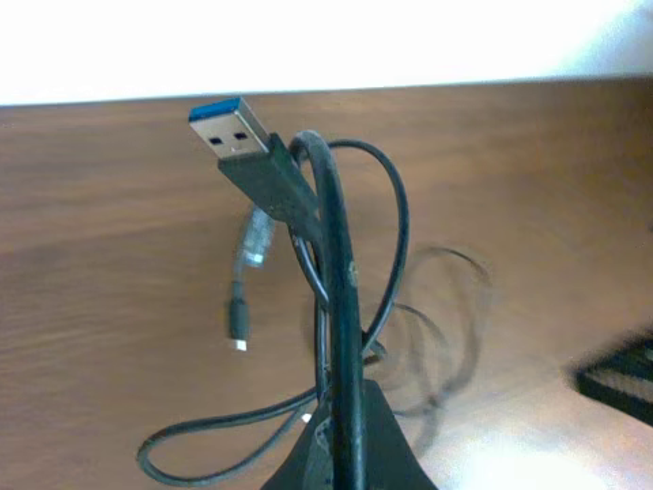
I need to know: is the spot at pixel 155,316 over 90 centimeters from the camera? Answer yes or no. No.
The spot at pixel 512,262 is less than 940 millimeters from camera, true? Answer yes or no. Yes.
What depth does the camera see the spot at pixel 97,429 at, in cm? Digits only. 37.8
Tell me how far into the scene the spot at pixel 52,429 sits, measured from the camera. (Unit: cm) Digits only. 37.1
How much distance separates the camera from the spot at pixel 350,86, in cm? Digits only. 56.5
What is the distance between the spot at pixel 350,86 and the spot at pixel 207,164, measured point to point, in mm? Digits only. 212
